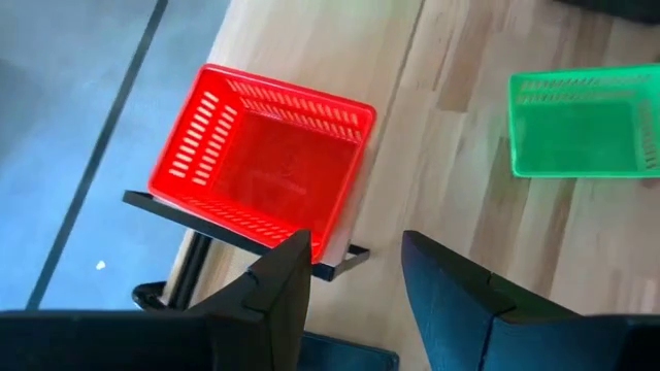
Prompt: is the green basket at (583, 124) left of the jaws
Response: Nope

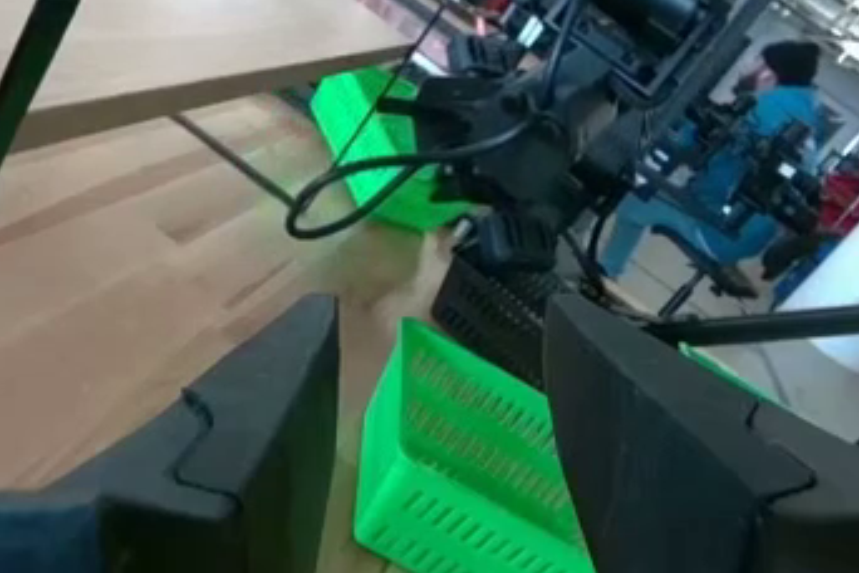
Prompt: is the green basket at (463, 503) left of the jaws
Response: Nope

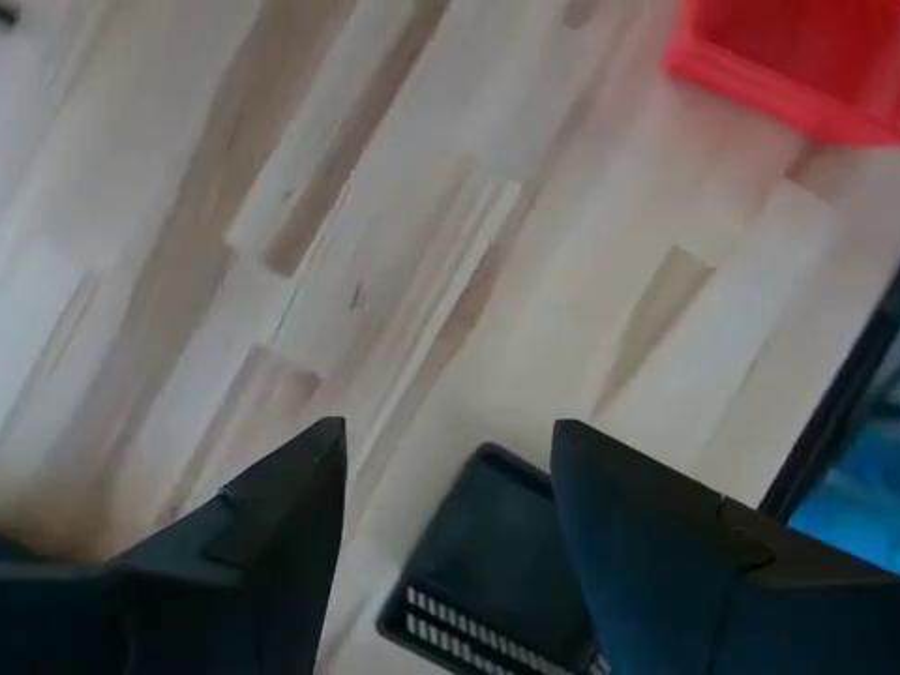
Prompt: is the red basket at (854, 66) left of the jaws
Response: Nope

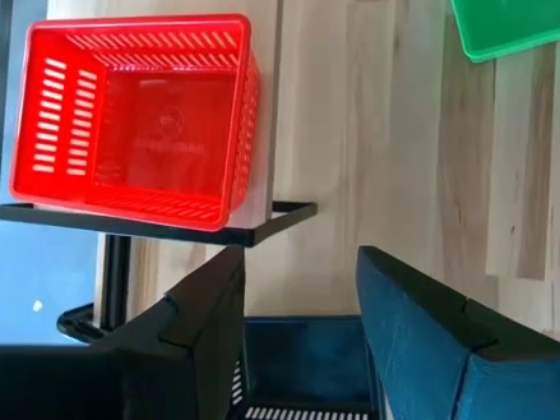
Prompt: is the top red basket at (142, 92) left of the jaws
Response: Yep

